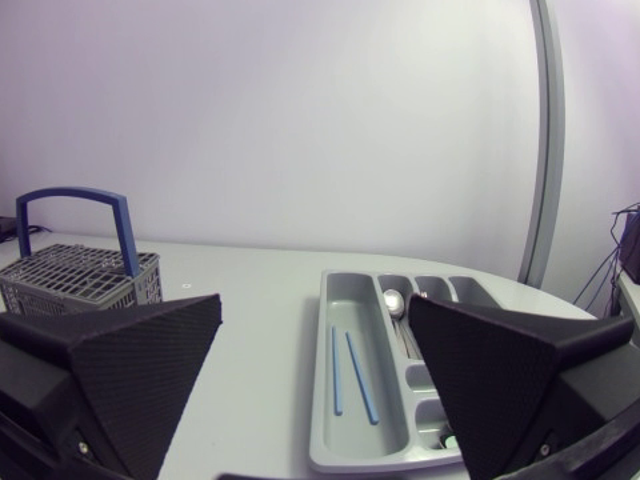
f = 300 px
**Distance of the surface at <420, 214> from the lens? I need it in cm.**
80.3 cm

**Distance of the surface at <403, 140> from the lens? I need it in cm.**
74.7 cm

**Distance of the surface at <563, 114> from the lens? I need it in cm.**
48.1 cm

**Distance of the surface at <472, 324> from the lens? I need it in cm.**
6.7 cm

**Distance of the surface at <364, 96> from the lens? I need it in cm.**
71.2 cm

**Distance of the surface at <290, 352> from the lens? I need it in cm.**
37.8 cm

